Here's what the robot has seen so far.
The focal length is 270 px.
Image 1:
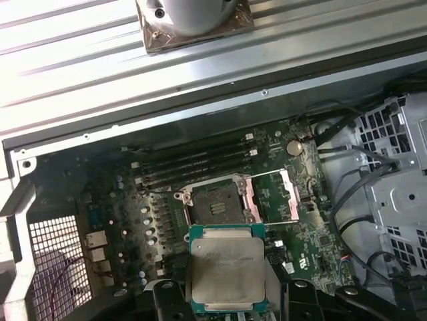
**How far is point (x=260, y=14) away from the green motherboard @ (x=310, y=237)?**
That's roughly 12 inches.

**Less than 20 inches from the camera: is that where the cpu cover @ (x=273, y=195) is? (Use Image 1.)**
Yes

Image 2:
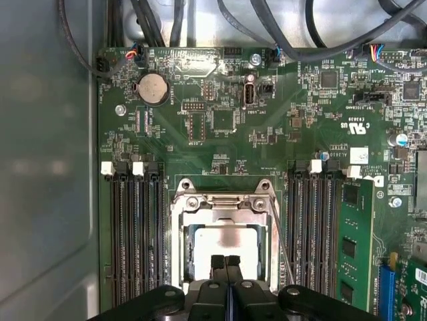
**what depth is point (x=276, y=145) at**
It's roughly 7 inches from the lens.

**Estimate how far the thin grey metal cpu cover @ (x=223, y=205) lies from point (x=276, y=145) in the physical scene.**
About 2 inches.

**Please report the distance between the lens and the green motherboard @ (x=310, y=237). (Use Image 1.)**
13 inches, roughly.

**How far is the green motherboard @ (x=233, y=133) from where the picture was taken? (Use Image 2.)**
Looks like 7 inches.

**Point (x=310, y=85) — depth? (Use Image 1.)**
Estimated at 8 inches.

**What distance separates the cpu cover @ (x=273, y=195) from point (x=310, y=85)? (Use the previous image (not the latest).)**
Around 7 inches, point to point.

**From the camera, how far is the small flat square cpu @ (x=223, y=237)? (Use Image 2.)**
The depth is 7 inches.

